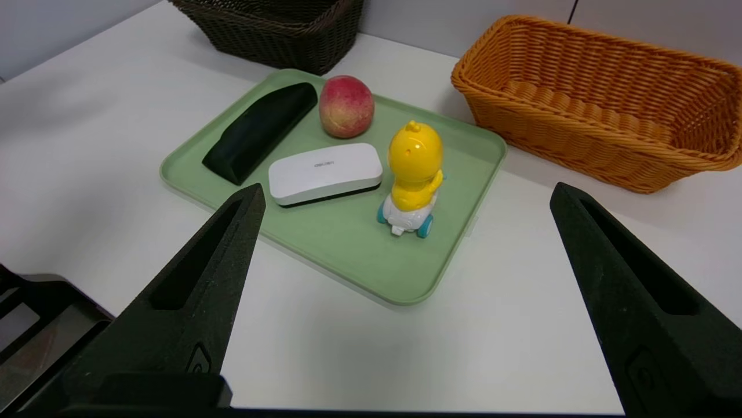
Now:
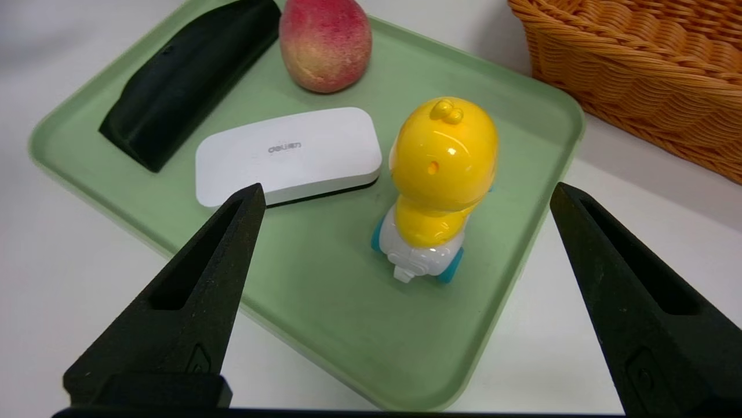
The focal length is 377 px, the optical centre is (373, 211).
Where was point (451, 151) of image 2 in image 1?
[417, 146]
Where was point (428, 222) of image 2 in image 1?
[409, 194]
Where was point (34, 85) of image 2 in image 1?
[155, 138]
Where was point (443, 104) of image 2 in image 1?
[411, 122]
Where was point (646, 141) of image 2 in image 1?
[547, 160]
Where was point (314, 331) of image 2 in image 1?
[344, 267]
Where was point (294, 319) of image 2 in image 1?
[331, 261]
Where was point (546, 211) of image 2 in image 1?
[484, 198]
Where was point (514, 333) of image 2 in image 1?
[465, 265]
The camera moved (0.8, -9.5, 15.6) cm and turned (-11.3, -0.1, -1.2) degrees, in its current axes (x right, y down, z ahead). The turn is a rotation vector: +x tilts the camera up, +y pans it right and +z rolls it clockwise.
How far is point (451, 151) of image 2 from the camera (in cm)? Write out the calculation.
Same point in image 1: (417, 146)
Lens distortion: small
Without the rotation = (417, 146) rotated by (11.3, 0.1, 1.2) degrees = (422, 67)
Parallax in y = 67 - 151 = -84 px
Pixels from centre = 67 - 211 = -144 px
Depth = (focal length * move down - pixels from centre * move ahead) / parallax = (377 * (-9.5) - (-144) * 15.6) / (-84) = (-3581.5 - (-2246.4)) / (-84) = -1335.1 / (-84) = 15.9 cm
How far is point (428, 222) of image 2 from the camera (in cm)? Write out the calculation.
Same point in image 1: (409, 194)
Lens distortion: small
Without the rotation = (409, 194) rotated by (11.3, 0.1, 1.2) degrees = (412, 119)
Parallax in y = 119 - 222 = -103 px
Pixels from centre = 119 - 211 = -92 px
Depth = (focal length * move down - pixels from centre * move ahead) / parallax = (377 * (-9.5) - (-92) * 15.6) / (-103) = (-3581.5 - (-1435.2)) / (-103) = -2146.3 / (-103) = 20.8 cm
